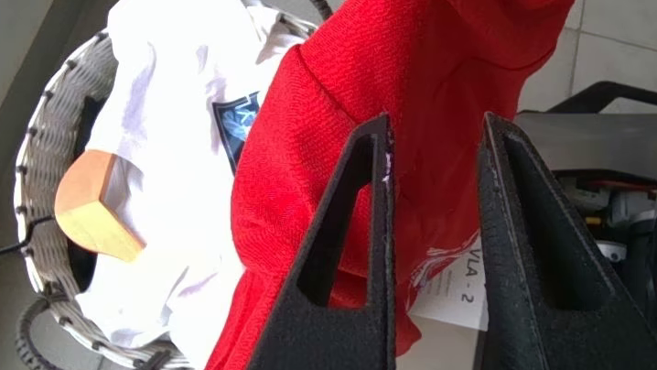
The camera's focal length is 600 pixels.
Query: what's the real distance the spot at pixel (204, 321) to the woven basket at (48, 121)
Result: 26.4 centimeters.
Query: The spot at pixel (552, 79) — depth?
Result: 99.7 centimeters.
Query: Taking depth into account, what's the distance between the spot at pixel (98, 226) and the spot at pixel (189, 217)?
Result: 8.6 centimeters.
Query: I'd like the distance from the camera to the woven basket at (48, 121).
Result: 62.7 centimeters.
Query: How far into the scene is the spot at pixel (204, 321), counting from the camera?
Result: 56.0 centimeters.
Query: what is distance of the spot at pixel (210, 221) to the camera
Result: 57.9 centimeters.
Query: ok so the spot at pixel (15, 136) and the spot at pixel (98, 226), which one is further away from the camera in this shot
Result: The spot at pixel (15, 136).
